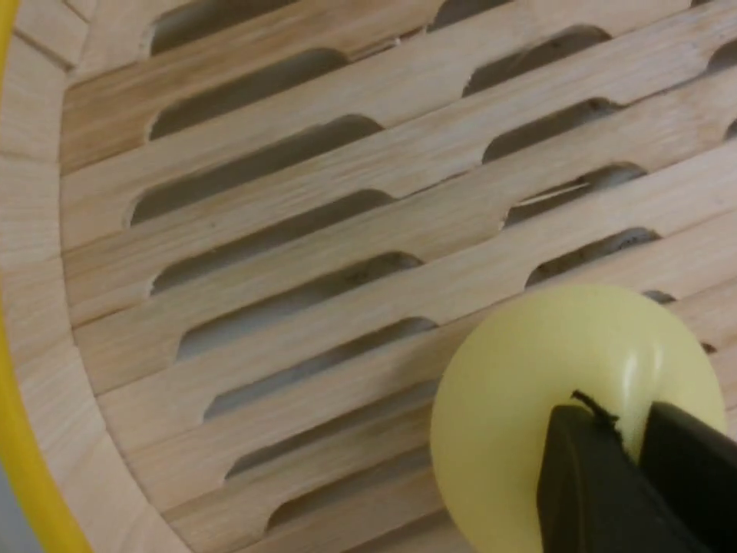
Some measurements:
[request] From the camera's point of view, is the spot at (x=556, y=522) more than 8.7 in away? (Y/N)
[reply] N.
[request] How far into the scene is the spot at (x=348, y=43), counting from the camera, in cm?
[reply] Roughly 13.3 cm.
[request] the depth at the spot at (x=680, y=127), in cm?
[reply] Roughly 14.6 cm.
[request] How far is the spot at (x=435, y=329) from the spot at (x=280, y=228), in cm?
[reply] Roughly 3.8 cm.
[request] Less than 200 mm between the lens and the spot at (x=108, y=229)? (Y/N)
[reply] Y.
